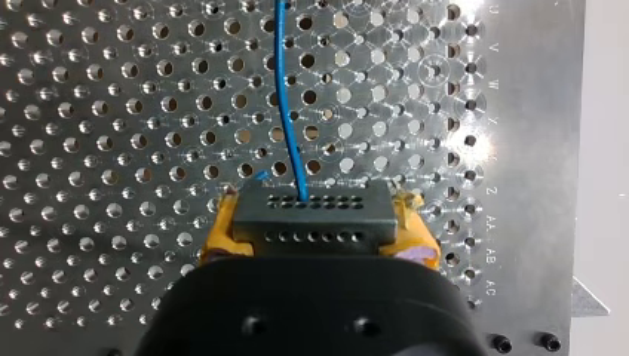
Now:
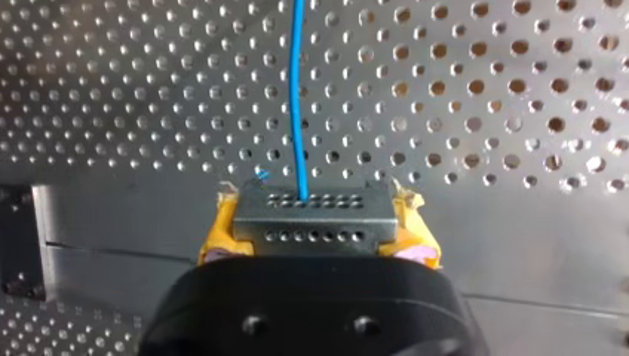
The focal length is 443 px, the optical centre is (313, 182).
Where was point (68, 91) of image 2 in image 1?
out of view
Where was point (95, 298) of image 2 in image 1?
out of view
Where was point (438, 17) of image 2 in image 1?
out of view
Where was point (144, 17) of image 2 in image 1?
out of view
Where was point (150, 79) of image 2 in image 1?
out of view
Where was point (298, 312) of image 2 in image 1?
on the gripper
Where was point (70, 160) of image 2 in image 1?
out of view
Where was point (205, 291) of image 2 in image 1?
on the gripper
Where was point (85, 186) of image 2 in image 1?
out of view
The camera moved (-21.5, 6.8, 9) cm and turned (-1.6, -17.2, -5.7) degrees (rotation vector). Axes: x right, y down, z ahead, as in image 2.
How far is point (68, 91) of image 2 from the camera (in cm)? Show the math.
Match in image 1: out of view, so can't triangulate
Depth by eye ≈ 33.1 cm
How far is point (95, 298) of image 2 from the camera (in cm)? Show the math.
Match in image 1: out of view, so can't triangulate
Depth by eye ≈ 36.1 cm
